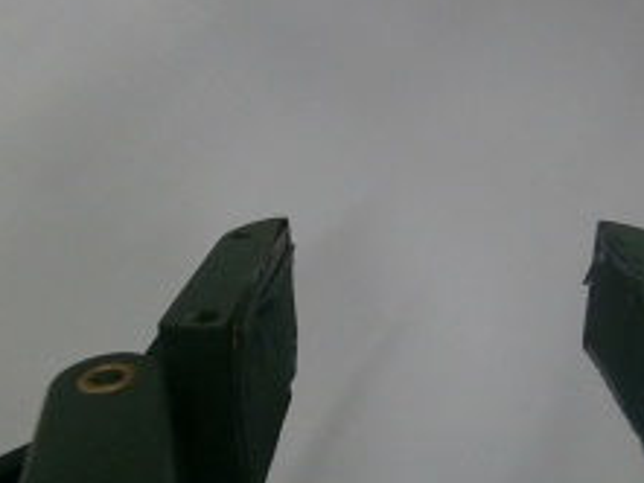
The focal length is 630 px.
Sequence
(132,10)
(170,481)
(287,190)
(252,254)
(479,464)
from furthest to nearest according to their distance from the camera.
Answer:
(132,10)
(287,190)
(479,464)
(252,254)
(170,481)

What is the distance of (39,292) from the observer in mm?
173

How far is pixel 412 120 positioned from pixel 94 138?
0.312 feet

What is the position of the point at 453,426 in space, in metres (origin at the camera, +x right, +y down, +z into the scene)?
(0.036, 0.050, 0.167)

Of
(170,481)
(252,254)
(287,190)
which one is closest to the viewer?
(170,481)

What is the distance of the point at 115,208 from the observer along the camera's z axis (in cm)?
18.4

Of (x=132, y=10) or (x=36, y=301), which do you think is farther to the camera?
(x=132, y=10)

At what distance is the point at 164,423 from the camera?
70 mm

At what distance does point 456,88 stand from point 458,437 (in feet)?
0.378

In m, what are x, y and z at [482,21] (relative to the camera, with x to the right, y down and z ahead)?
(0.058, -0.079, 0.226)

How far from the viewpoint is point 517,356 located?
176 millimetres

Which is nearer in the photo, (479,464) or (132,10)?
(479,464)

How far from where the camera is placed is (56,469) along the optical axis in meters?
0.065

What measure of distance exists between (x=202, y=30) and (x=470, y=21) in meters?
0.092

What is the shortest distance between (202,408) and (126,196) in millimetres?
117

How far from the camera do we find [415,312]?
179 millimetres

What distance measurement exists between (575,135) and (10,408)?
186 mm

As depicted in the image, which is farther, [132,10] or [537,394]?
[132,10]

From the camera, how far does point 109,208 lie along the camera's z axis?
0.603 ft

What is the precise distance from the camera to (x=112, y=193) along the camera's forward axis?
186mm

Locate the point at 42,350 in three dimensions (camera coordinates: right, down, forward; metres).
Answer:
(-0.069, 0.028, 0.167)

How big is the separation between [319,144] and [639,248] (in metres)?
0.119

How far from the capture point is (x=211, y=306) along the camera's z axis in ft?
0.273
